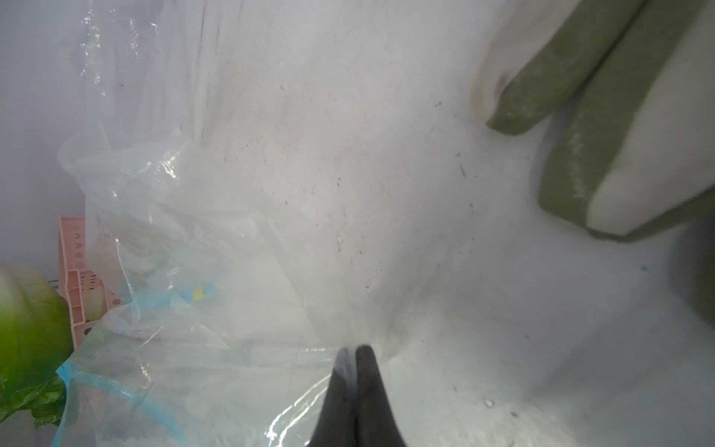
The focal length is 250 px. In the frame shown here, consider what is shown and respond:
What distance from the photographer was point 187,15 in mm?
257

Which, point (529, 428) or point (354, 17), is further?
point (354, 17)

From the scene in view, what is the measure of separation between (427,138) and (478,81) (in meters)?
0.027

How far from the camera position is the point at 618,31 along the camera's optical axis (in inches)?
2.54

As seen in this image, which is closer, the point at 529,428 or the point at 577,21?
the point at 577,21

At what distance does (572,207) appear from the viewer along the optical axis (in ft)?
0.235

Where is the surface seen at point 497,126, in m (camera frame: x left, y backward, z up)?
(-0.047, -0.081, 0.028)

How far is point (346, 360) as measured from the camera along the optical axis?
3.32 inches

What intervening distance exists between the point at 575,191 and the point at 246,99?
0.205m

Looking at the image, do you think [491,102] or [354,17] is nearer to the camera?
[491,102]

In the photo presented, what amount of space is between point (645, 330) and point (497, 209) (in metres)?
0.048

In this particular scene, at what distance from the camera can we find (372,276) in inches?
4.98

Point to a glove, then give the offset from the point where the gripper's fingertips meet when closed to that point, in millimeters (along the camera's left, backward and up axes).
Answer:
[580, 117], offset (-62, 26, 77)

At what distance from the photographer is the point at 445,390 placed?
106 mm

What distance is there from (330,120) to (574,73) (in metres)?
0.104

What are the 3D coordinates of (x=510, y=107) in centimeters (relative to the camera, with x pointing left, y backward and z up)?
(-4.8, -7.6, 3.2)

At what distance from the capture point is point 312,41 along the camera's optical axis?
0.147 meters

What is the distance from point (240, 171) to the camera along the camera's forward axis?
202 millimetres
